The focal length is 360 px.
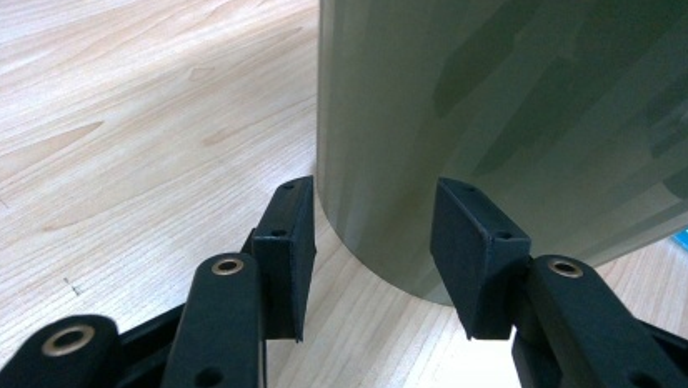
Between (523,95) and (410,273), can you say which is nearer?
(523,95)

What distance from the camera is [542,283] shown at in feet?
0.222

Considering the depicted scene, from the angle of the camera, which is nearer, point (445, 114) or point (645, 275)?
point (445, 114)

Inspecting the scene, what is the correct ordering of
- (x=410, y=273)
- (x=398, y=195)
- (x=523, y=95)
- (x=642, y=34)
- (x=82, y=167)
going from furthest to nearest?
(x=82, y=167) → (x=410, y=273) → (x=398, y=195) → (x=523, y=95) → (x=642, y=34)

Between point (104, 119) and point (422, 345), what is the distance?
225 millimetres

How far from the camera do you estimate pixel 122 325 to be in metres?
0.156

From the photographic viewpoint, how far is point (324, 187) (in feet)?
0.627

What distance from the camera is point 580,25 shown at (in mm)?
76

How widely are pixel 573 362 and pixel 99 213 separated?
207mm

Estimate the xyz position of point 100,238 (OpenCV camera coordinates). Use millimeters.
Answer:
(-120, 22, 177)

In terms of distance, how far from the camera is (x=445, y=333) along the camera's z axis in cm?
17.6

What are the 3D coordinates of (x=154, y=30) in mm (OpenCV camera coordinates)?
(-147, -127, 278)

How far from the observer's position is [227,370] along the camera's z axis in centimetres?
4.8

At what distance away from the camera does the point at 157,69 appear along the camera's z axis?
253 millimetres

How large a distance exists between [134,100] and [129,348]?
0.216m

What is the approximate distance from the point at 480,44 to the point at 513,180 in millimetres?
35

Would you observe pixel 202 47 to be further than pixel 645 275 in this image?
Yes

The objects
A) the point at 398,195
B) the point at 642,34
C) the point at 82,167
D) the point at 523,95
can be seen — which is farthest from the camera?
the point at 82,167

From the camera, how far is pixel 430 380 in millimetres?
163

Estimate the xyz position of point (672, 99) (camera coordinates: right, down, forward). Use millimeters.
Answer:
(72, -21, 79)

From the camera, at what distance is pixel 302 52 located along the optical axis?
29.2 centimetres

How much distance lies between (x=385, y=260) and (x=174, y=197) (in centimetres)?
11.9

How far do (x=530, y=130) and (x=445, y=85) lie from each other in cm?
2.6
